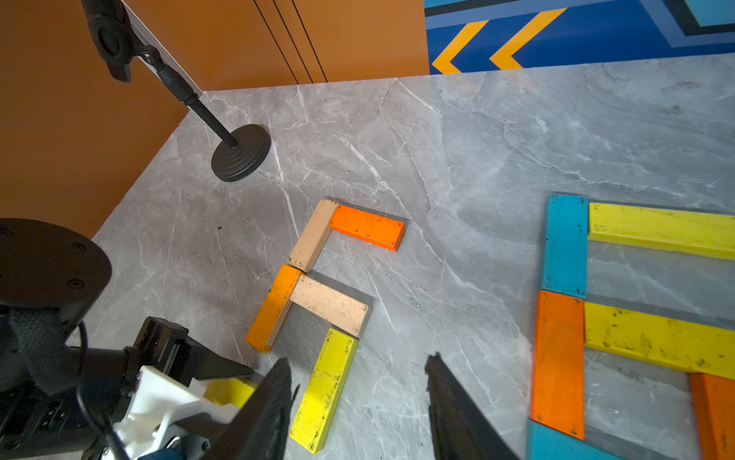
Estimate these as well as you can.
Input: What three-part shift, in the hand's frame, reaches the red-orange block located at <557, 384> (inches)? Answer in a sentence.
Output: It needs 5.6 inches right, 3.5 inches down and 2.2 inches forward.
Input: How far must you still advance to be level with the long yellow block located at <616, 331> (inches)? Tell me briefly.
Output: Still 2.9 inches.
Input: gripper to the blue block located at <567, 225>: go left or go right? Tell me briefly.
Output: Easy: right.
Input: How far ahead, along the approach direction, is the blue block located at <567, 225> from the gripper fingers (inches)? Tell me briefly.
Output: Estimated 5.6 inches.
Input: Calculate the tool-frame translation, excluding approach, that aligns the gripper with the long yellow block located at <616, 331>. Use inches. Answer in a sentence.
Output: Aligning the claw with the long yellow block located at <616, 331> in the end effector's frame takes 7.3 inches right and 2.4 inches down.
